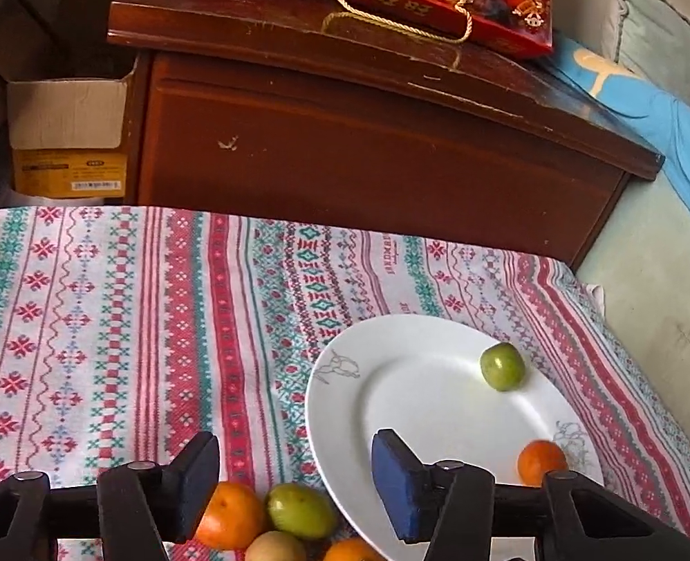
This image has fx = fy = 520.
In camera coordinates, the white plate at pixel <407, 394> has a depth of 31 cm.
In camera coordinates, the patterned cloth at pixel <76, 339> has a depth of 27 cm.
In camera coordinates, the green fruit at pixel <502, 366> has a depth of 34 cm.
